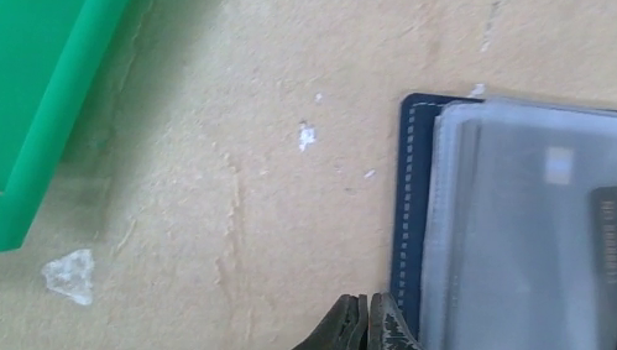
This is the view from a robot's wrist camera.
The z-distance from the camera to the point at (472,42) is 6 inches.
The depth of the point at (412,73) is 7 inches.
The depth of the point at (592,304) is 6 inches.
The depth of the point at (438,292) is 6 inches.
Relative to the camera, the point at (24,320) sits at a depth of 7 inches.
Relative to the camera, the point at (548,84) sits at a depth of 6 inches.
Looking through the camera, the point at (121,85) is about 7 inches away.
